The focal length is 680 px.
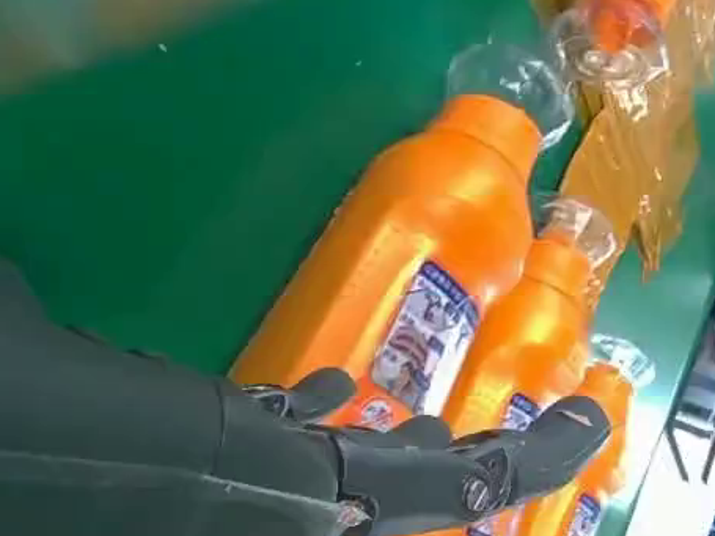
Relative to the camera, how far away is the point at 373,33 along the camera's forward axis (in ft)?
0.966

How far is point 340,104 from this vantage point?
290mm

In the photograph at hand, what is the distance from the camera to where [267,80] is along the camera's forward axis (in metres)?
0.260

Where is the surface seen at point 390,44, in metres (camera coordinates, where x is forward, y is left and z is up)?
(0.304, -0.015, 0.101)

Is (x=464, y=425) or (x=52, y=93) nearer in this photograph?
(x=52, y=93)

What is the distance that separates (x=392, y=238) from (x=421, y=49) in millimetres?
118

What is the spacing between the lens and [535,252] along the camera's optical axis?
1.192 ft

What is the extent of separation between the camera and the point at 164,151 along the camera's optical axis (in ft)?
0.776

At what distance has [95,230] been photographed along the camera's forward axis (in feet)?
0.739

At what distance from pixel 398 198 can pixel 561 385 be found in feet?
0.506

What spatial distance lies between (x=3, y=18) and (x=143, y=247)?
0.259ft

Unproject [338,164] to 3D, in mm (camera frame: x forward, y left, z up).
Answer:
(296, 7, 45)

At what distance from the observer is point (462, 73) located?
311 millimetres

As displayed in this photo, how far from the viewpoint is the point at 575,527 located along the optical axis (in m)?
0.414

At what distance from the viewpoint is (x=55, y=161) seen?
0.696 ft

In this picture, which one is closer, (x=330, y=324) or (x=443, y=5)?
(x=330, y=324)

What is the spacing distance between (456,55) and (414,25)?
2.5cm

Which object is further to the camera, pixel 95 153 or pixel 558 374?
pixel 558 374

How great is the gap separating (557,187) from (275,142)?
0.243 m

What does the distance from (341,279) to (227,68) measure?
8.5 centimetres

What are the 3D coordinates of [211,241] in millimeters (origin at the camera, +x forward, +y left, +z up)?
(257, 53, 10)
